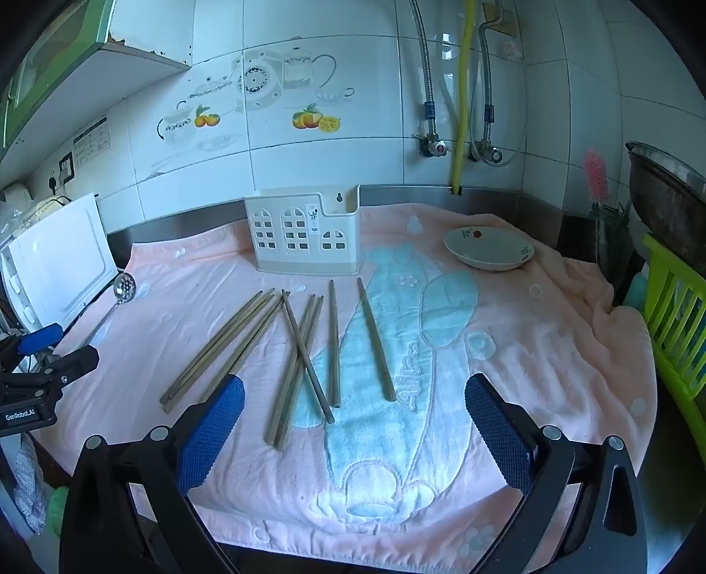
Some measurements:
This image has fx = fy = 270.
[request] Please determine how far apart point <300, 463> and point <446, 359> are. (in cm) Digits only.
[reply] 18.9
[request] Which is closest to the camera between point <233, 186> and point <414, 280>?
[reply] point <414, 280>
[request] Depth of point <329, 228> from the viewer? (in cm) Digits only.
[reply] 41.2
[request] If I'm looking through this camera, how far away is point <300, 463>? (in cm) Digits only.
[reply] 19.6
